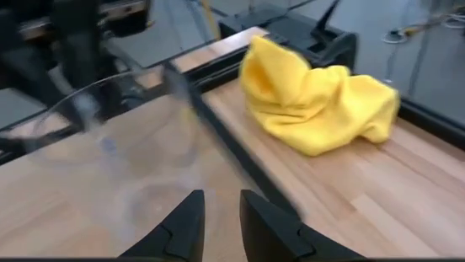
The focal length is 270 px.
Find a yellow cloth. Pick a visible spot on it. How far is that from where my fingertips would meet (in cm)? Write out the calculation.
Where the fingertips would meet: pixel (227, 200), depth ≈ 10.9 cm
Yellow cloth: pixel (316, 99), depth ≈ 41.3 cm
Ahead = object depth - fingertip depth = 41.3 - 10.9 = 30.4 cm
Right of the fingertips ≈ 16.4 cm
Down from the fingertips ≈ -10.0 cm
Distance = √(ahead² + right² + down²) = √(30.4² + 16.4² + (-10.0)²) = 36.0 cm
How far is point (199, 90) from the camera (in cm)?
55.1
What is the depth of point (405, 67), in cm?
181.1
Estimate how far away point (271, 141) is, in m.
0.420
